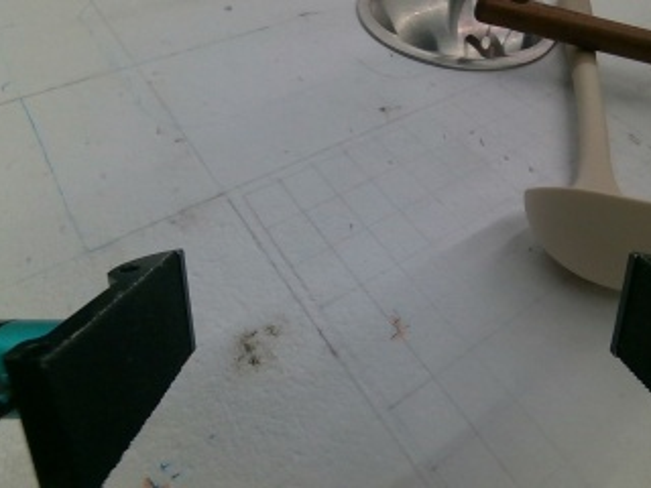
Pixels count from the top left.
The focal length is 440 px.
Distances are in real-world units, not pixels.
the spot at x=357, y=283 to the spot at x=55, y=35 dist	26.6 centimetres.
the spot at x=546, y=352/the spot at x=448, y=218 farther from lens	The spot at x=448, y=218.
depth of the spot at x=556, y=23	26.4 centimetres.
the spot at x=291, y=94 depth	26.4 centimetres.
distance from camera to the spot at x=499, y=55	28.5 centimetres.
